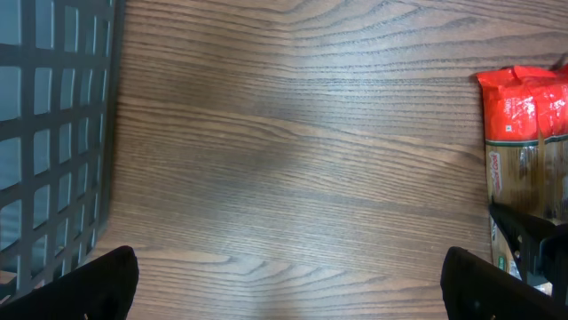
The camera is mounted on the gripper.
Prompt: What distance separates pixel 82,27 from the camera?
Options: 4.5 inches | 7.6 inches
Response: 7.6 inches

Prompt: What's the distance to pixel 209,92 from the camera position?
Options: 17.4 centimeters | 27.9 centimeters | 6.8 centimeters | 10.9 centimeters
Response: 27.9 centimeters

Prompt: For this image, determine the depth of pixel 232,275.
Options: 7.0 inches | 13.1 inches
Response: 13.1 inches

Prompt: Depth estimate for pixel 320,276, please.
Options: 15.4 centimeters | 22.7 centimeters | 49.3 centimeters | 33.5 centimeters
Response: 33.5 centimeters

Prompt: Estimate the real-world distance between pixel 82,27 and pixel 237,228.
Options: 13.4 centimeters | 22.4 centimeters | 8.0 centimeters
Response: 22.4 centimeters

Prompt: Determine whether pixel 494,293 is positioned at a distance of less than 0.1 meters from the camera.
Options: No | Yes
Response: Yes

